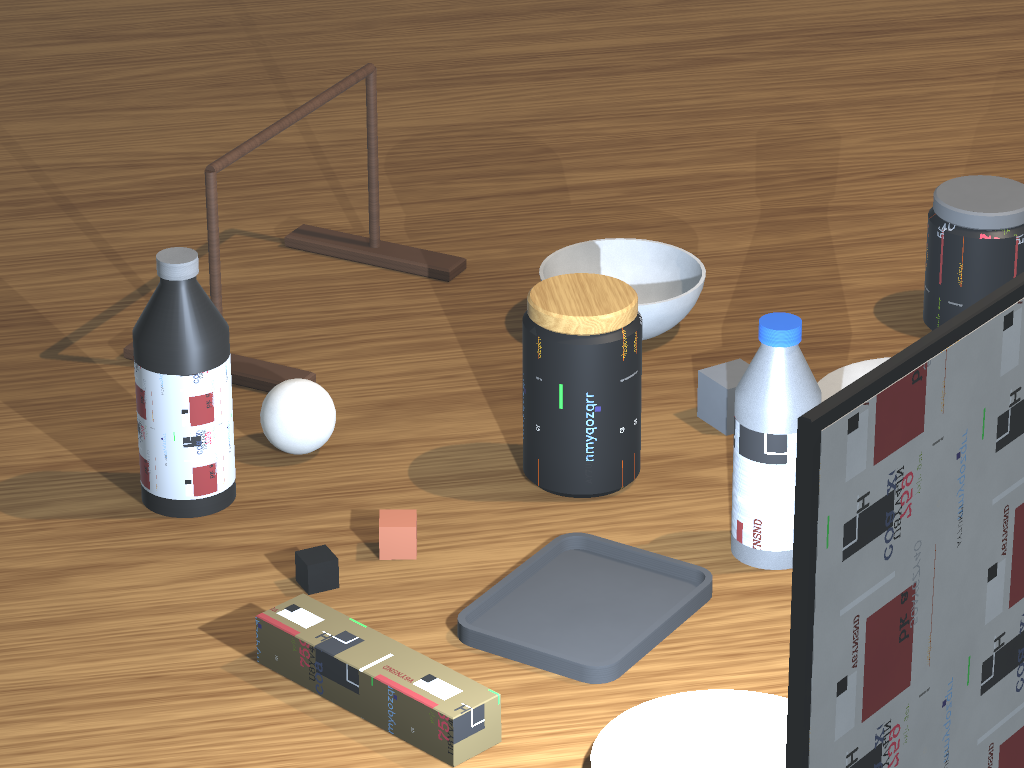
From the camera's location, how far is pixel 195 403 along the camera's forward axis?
2544 mm

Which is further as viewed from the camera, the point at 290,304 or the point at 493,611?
the point at 290,304

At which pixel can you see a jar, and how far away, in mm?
[582,385], 2561 mm

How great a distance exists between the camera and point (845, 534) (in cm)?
176.2

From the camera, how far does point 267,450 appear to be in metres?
2.68

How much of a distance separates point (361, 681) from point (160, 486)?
0.33m

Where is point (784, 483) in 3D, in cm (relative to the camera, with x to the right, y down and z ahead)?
(19.1, 7.0, 247.9)

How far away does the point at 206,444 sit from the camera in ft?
8.40

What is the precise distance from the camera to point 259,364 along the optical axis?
2.79m

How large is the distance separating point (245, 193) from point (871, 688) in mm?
1404

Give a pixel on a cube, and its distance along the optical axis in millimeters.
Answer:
(317, 569), 2474 millimeters

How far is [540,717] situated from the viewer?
2.33 m

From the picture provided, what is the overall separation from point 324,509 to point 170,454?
0.399 ft

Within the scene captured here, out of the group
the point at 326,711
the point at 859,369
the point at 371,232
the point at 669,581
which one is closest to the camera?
the point at 326,711

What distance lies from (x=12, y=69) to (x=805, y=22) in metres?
0.78

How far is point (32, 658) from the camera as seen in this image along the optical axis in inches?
94.57

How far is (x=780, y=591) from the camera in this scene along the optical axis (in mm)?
2481

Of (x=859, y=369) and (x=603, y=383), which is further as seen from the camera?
(x=859, y=369)

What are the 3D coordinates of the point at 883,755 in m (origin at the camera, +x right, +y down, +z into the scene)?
(0.195, 0.195, 1.862)
